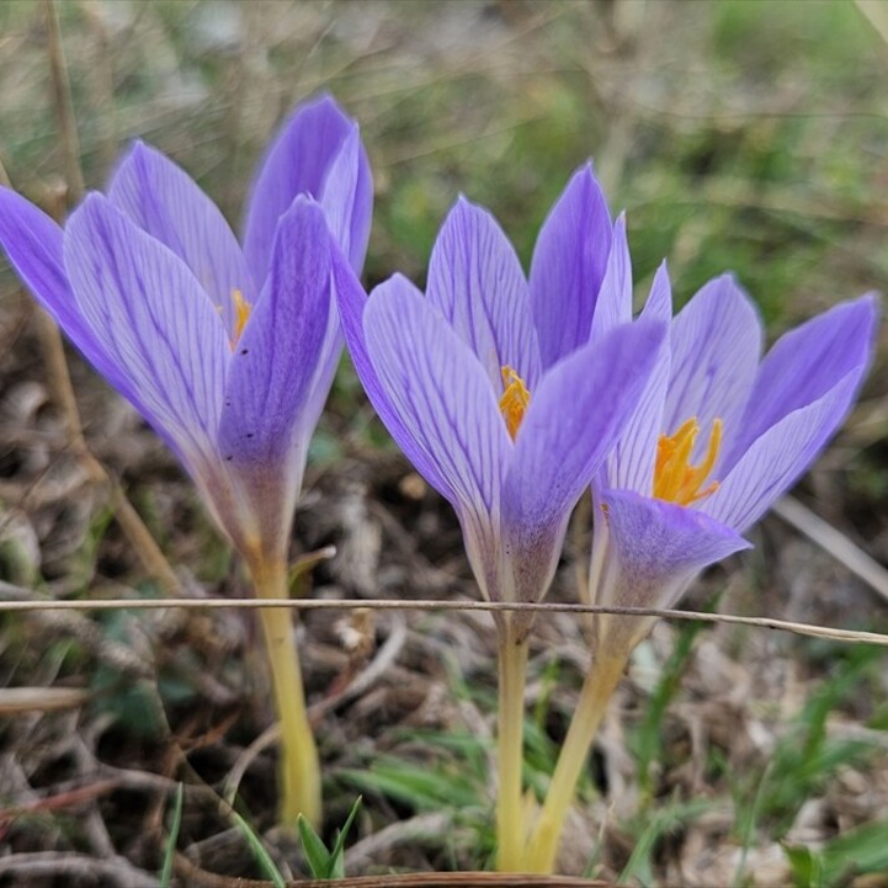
what depth is the striped petal located at column 570, row 445 at
(a) 15.5 inches
(b) 8.5 inches
Answer:
b
How long is the striped petal located at column 570, row 445 please?
(a) 2.8 inches
(b) 1.5 inches
Answer:
b
